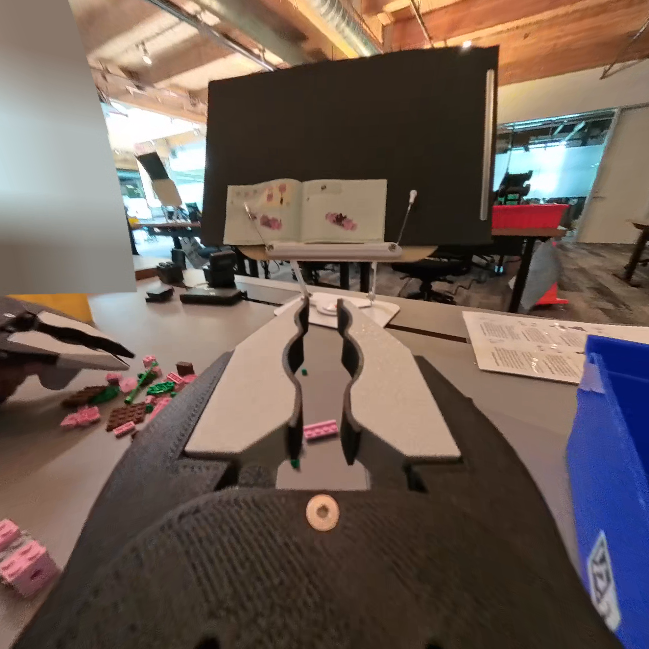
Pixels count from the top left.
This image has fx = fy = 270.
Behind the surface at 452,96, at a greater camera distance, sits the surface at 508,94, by 447.2 cm.
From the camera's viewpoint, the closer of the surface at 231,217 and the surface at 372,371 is the surface at 372,371.
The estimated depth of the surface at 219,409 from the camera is 7.4 cm.
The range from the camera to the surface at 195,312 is 57.5 cm.
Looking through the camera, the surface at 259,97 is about 45.6 cm away.
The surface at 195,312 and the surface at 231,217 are 22.4 cm apart.
